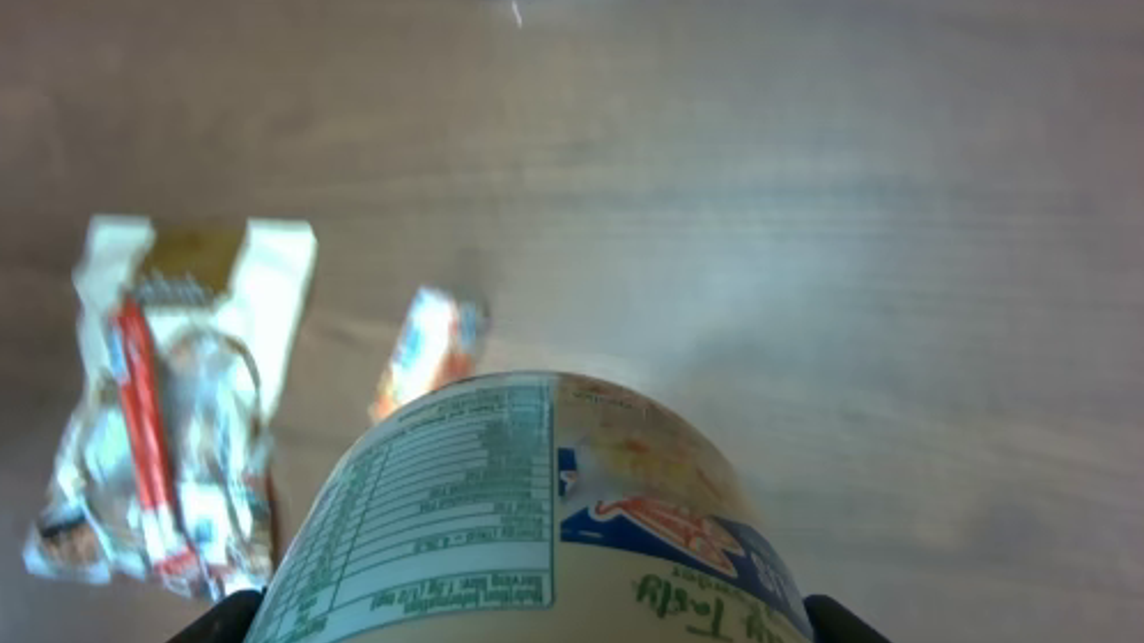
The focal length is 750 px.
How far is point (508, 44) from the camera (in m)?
0.438
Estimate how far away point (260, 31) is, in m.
0.467
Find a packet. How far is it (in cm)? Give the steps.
Location: (159, 513)
Edges: (145, 578), (193, 228)
Size in pixels = √((193 - 145)² + (578 - 228)²) = 353 px
Real size ≈ 21.5 cm
Depth = focal length · real size / size in pixels = 750 · 21.5 / 353 = 45.7 cm
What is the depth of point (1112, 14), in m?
0.382
